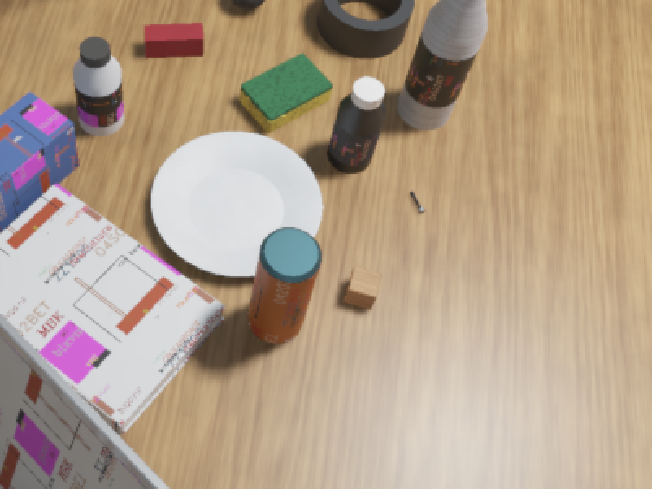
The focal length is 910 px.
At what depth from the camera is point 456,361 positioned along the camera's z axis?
0.88 metres

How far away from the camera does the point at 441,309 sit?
0.91m

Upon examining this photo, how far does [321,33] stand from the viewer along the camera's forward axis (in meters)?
1.06

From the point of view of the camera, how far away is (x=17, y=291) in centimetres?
81.6

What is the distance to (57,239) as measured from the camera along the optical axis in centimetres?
84.9

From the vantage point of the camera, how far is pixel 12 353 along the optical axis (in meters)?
0.64

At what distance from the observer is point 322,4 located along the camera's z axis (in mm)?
1033

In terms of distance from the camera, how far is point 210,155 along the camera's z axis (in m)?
0.94

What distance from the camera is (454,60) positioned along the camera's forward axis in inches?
36.06
